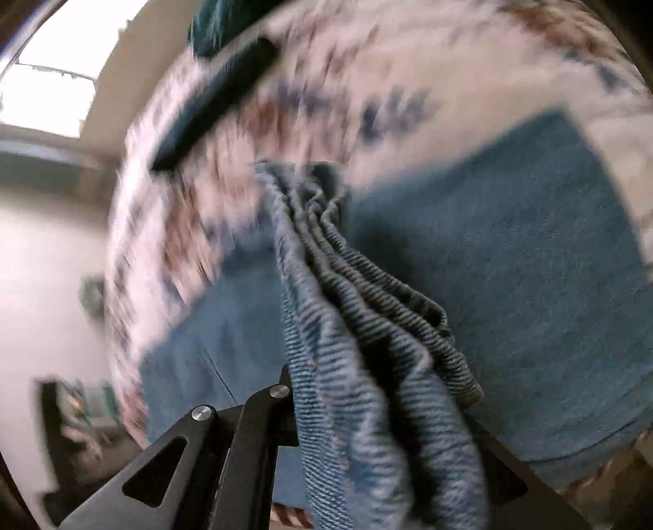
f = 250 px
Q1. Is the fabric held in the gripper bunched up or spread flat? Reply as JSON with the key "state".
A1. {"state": "bunched up"}

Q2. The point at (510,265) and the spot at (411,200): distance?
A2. Approx. 2.1 inches.

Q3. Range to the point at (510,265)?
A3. Approx. 3.4 inches.

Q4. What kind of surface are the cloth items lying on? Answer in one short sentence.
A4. They are lying on a pale pinkish cover with a floral pattern.

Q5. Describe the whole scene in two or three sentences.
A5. A black gripper holds up a bunched piece of ribbed blue fabric. Behind it, flat blue cloth and dark green rolled or folded items lie on a floral-patterned cover. A pale floor and a bright window are visible off to the left.

